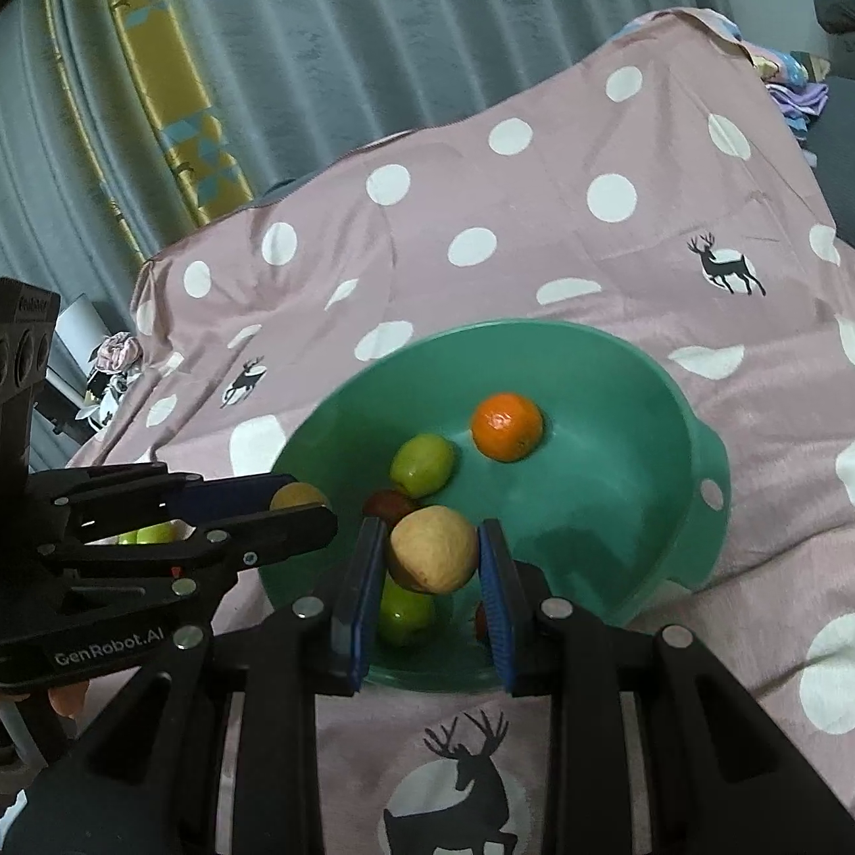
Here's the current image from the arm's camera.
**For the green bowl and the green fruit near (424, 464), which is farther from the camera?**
The green fruit

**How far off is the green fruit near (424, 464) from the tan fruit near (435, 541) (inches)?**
About 5.5 in

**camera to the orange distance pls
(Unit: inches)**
About 9.4 in

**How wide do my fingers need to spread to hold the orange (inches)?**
About 1.8 in

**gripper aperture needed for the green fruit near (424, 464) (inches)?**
About 1.4 in

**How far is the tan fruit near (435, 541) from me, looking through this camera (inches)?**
About 4.2 in

